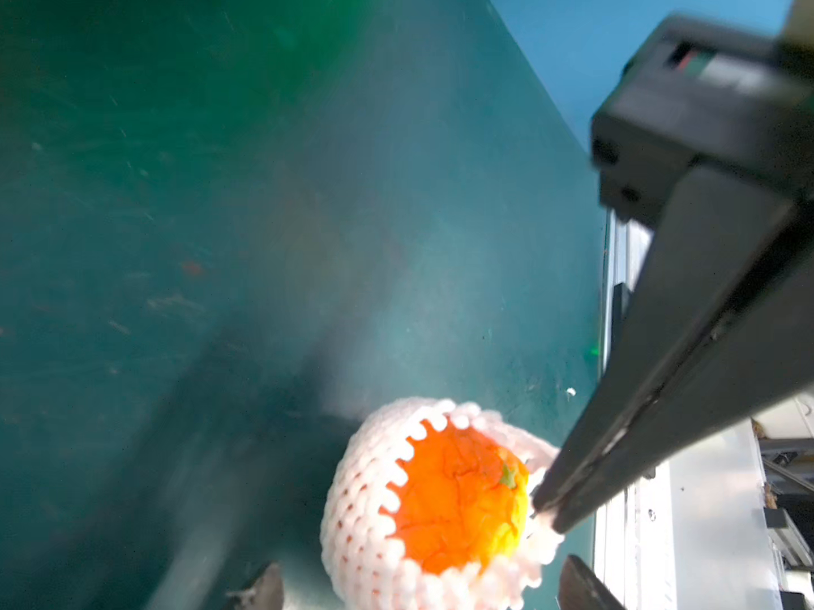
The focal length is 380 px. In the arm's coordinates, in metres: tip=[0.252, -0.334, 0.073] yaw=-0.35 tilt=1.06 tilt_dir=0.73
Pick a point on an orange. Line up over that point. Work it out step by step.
Orange: at (461, 513)
Where the gripper would land: (379, 549)
Gap right in the image ~ 0.022 m
Gap up in the image ~ 0.009 m
Image right, in the arm's axes = (cos(yaw), sin(yaw)) = (cos(-0.35), sin(-0.35)) = (0.939, -0.343)
Image up, in the arm's axes = (-sin(yaw), cos(yaw)) = (0.343, 0.939)
Move = gap right * image right + gap up * image up = 0.022 * (0.939, -0.343) + 0.009 * (0.343, 0.939) = (0.024, 0.001) m
New position = tip + move = (0.252, -0.334) + (0.024, 0.001) = (0.276, -0.333) m
Distance to move = sqrt(0.024**2 + 0.001**2) = 0.024 m
Lined up to begin with (within 0.02 m)? 0.024 >= 0.02, so no
